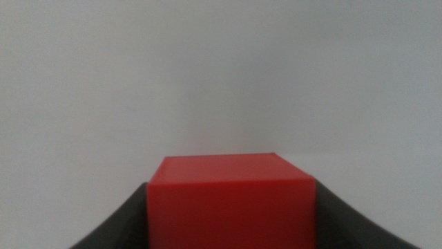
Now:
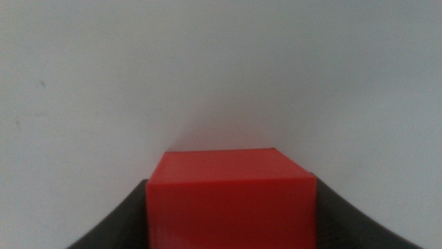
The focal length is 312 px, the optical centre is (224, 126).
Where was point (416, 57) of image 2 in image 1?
[402, 95]
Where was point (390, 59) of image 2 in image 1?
[383, 97]
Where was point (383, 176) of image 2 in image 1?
[382, 185]
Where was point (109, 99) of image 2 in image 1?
[179, 126]
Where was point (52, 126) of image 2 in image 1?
[138, 145]
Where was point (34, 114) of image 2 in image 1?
[125, 137]
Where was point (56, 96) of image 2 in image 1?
[142, 124]
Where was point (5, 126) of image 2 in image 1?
[104, 145]
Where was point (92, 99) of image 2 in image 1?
[167, 126]
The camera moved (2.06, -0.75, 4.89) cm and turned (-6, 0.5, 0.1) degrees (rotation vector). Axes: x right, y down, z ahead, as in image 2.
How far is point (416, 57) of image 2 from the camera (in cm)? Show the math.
Match in image 1: (402, 95)
Lens distortion: small
Corrected for the turn = (402, 95) rotated by (6, -0.5, -0.1) degrees = (401, 61)
Parallax in x = 401 − 416 = -15 px
Pixels from centre = 401 − 224 = 177 px
Depth = (focal length × move right − pixels from centre × move ahead) ÷ parallax = (312 × 2.06 − 177 × 4.89) ÷ (-15) = (642.72 − 865.53) ÷ (-15) = -222.81 ÷ (-15) = 14.9 cm
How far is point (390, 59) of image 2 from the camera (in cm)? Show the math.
Match in image 1: (383, 97)
Lens distortion: small
Corrected for the turn = (383, 97) rotated by (6, -0.5, -0.1) degrees = (382, 64)
Parallax in x = 382 − 390 = -8 px, too small to triangulate
Estimated depth ≈ 14.0 cm
